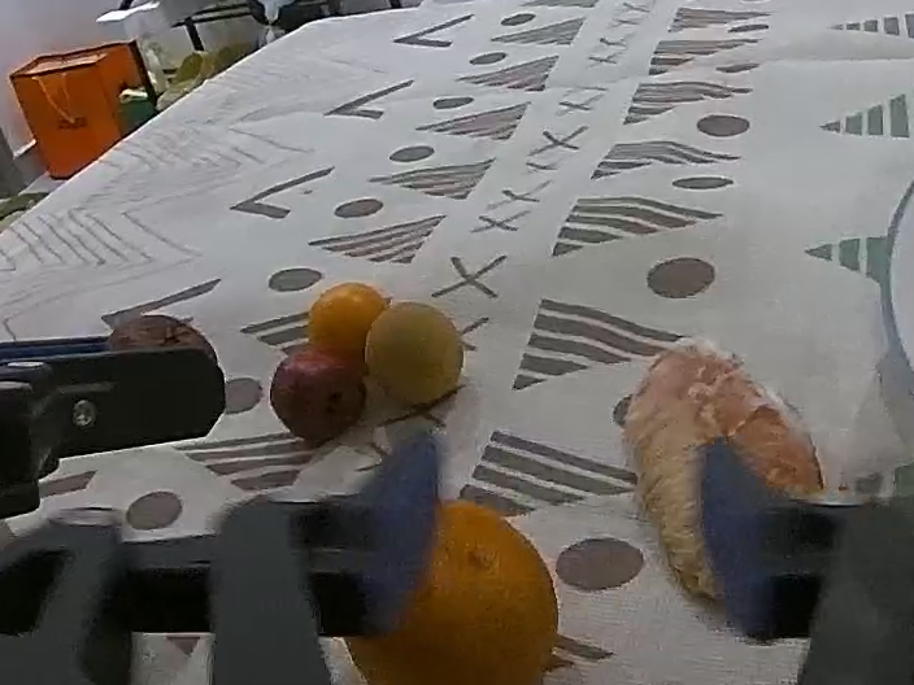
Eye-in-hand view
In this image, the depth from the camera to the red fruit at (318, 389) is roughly 24.2 centimeters.
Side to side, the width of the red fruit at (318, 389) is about 2.5 centimeters.
